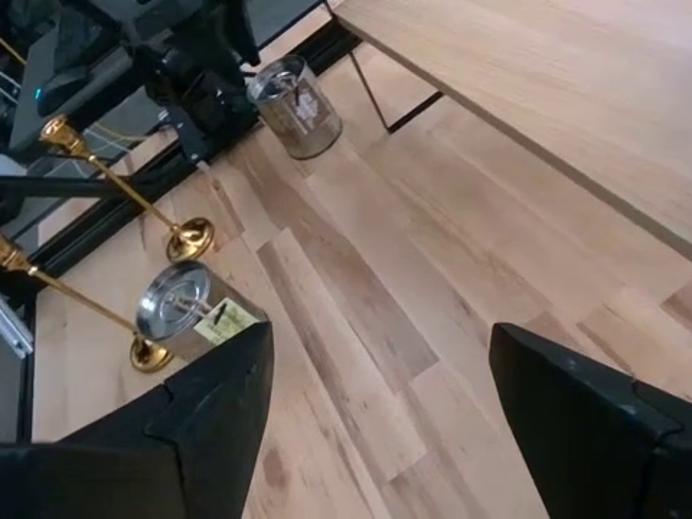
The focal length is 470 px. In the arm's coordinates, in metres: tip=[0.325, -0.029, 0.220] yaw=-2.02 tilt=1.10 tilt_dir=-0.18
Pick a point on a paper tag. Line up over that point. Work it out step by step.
Paper tag: pixel (229, 317)
Where the gripper would land: (551, 514)
Error right in the image ≈ -0.194 m
Error up in the image ≈ 0.143 m
Image right, in the arm's axes = (cos(yaw), sin(yaw)) = (cos(-2.02), sin(-2.02)) = (-0.434, -0.901)
Image up, in the arm's axes = (-sin(yaw), cos(yaw)) = (0.901, -0.434)
Move = error right × image right + error up × image up = -0.194 × (-0.434, -0.901) + 0.143 × (0.901, -0.434) = (0.213, 0.113) m
Goal = tip + move = (0.325, -0.029) + (0.213, 0.113) = (0.538, 0.084) m
Length of the move = √(0.213² + 0.113²) = 0.241 m
Lined up to begin with (within 0.02 m)? 0.241 ≥ 0.02, so no
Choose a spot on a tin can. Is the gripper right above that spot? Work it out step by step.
Tin can: pixel (195, 312)
Where the gripper would land: (551, 514)
Error right in the image ≈ -0.214 m
Error up in the image ≈ 0.144 m
Image right, in the arm's axes = (cos(yaw), sin(yaw)) = (cos(-2.02), sin(-2.02)) = (-0.434, -0.901)
Image up, in the arm's axes = (-sin(yaw), cos(yaw)) = (0.901, -0.434)
Move = error right × image right + error up × image up = -0.214 × (-0.434, -0.901) + 0.144 × (0.901, -0.434) = (0.223, 0.130) m
Goal = tip + move = (0.325, -0.029) + (0.223, 0.130) = (0.548, 0.101) m
Length of the move = √(0.223² + 0.130²) = 0.258 m
Lined up (within 0.02 m)? 0.258 ≥ 0.02, so no
